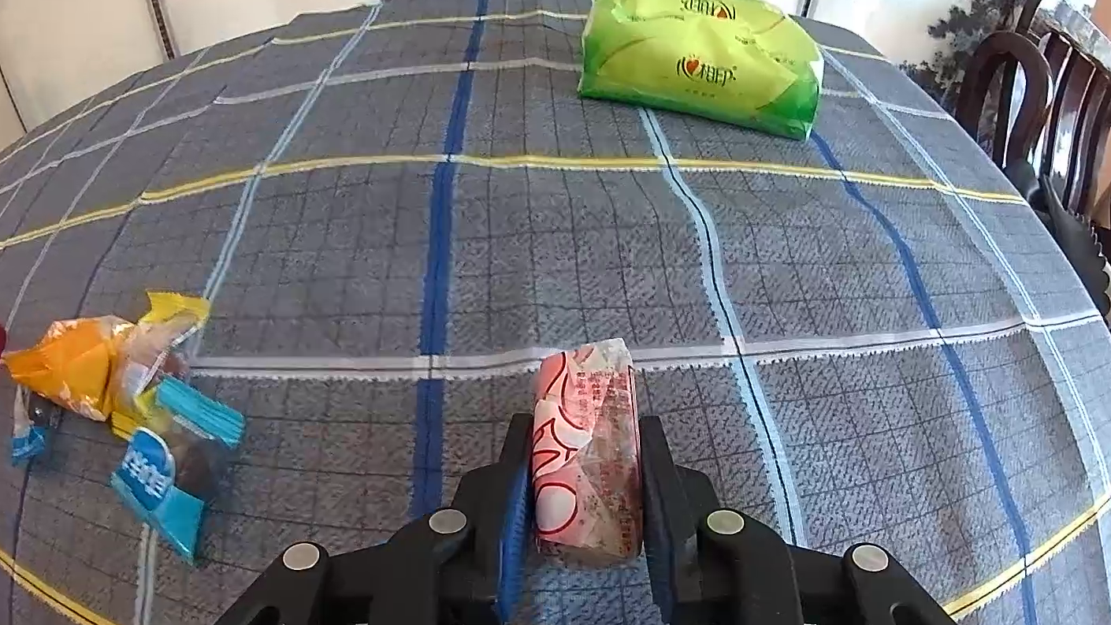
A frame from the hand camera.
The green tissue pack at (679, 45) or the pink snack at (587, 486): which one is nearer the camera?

The nearer one is the pink snack.

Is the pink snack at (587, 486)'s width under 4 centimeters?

yes

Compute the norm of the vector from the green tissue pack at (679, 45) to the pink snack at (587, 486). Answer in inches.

The distance is about 8.7 inches.

